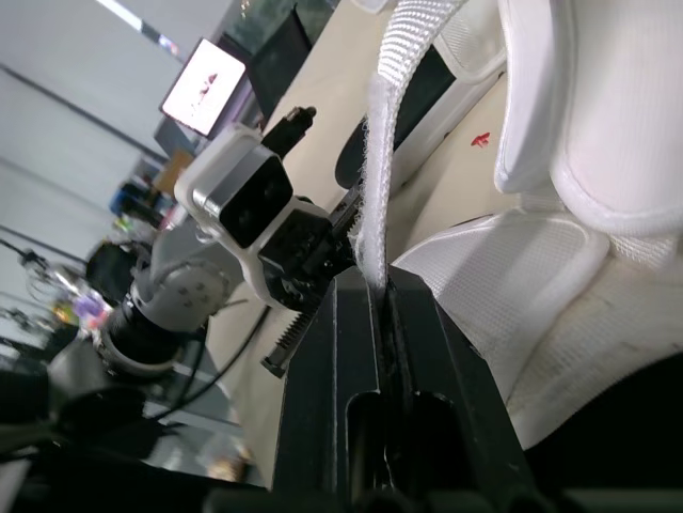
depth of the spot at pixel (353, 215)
22.9 cm

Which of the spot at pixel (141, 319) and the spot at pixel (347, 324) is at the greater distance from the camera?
the spot at pixel (141, 319)

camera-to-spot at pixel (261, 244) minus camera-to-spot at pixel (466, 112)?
-4.8 cm

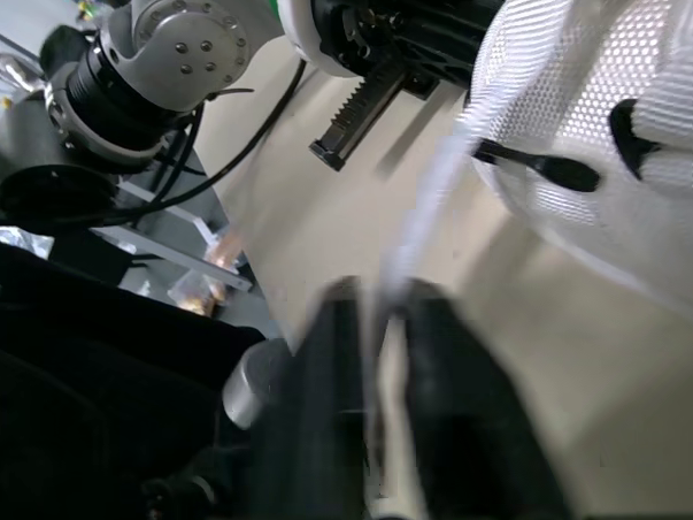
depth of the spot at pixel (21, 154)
22.9 cm

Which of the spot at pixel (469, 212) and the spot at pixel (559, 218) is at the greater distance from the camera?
the spot at pixel (469, 212)

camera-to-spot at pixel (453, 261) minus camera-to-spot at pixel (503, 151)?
5.8 cm

